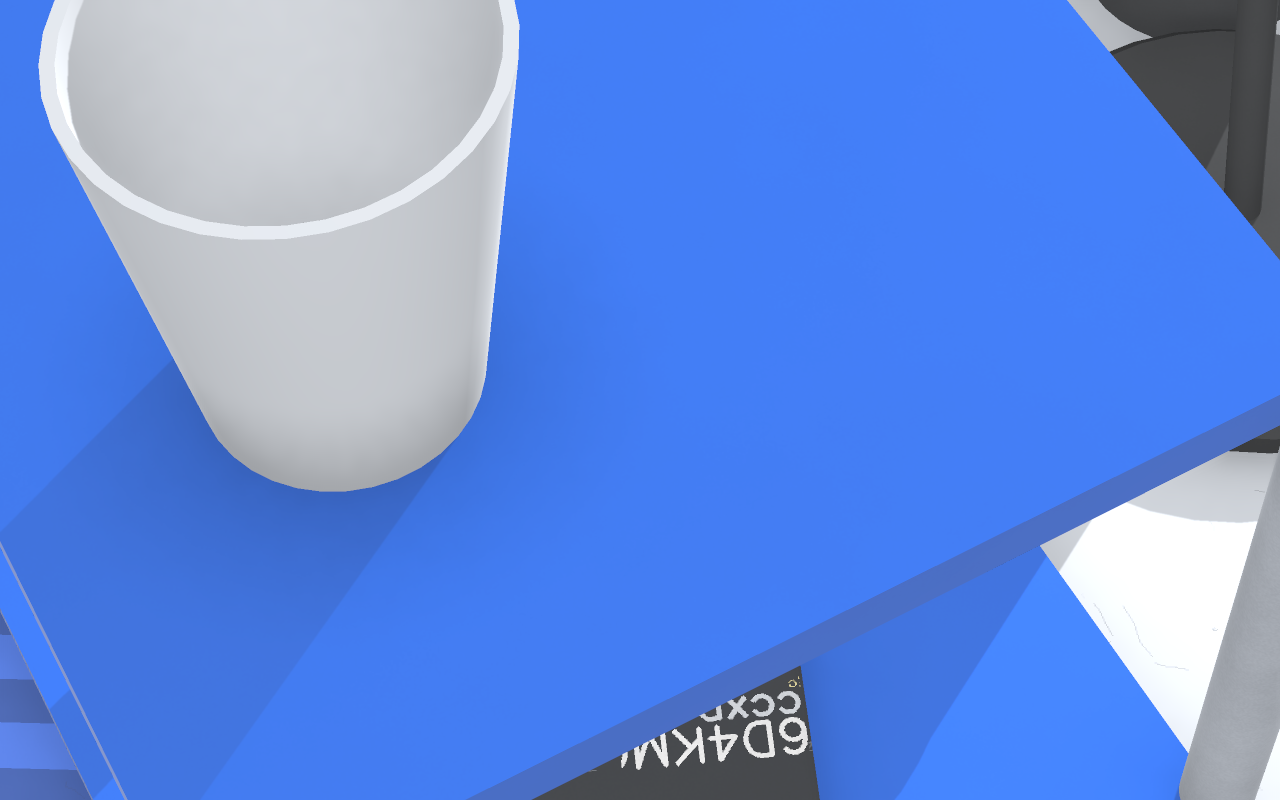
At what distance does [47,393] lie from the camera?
65.2cm

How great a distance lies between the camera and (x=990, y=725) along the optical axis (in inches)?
33.39

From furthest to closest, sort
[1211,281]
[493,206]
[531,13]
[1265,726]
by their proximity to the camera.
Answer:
[1265,726], [531,13], [1211,281], [493,206]

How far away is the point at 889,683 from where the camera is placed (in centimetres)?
85.6

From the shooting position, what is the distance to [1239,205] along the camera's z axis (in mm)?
933

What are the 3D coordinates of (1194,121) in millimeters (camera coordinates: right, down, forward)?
(178, -89, 959)

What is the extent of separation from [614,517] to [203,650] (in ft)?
0.296

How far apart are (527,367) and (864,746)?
0.236m

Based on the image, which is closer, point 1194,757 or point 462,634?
point 462,634

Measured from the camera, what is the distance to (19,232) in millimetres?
676

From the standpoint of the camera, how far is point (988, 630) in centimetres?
86.5

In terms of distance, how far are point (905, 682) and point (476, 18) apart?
332 mm

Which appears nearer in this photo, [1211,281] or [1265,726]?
[1211,281]

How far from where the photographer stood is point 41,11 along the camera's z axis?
711 millimetres

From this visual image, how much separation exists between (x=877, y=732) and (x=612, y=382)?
0.232 meters

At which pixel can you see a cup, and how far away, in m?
(291,140), 0.638 m

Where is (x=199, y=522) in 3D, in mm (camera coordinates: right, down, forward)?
(-94, 26, 634)

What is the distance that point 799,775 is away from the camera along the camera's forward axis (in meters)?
0.830
